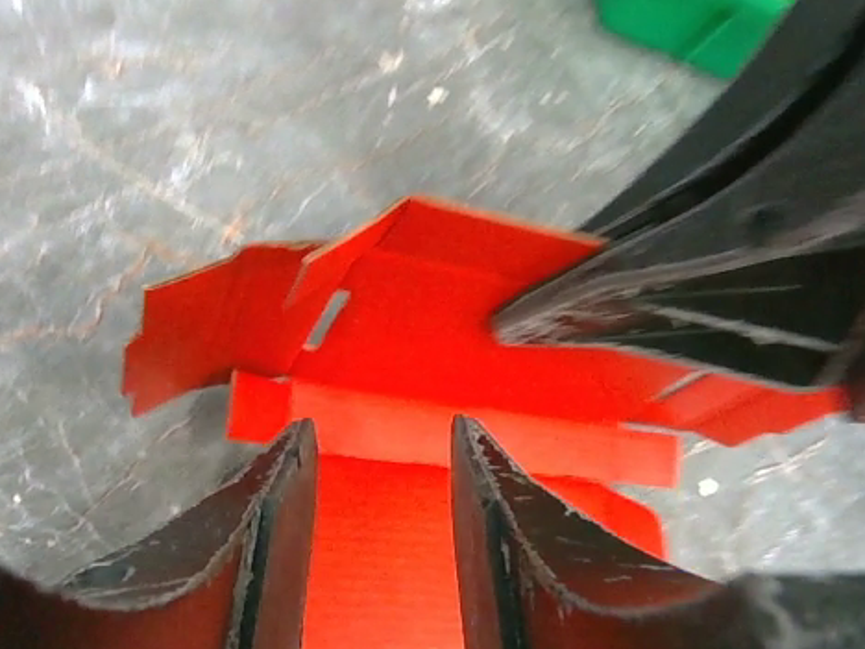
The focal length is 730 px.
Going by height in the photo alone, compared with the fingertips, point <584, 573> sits lower.
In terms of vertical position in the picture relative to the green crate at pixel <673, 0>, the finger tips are further down.
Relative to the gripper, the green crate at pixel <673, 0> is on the right.
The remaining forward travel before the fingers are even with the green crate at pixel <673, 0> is 28.5 centimeters.
